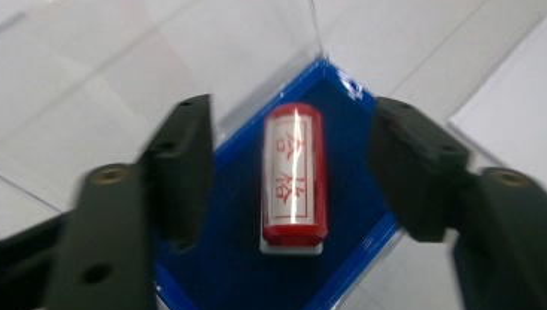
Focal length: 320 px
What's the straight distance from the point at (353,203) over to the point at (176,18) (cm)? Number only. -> 15.4
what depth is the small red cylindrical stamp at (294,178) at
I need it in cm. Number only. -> 11.5
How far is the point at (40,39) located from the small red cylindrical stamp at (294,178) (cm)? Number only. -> 18.9
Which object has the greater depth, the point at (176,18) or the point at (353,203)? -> point at (176,18)
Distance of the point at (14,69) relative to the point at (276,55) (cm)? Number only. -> 15.5
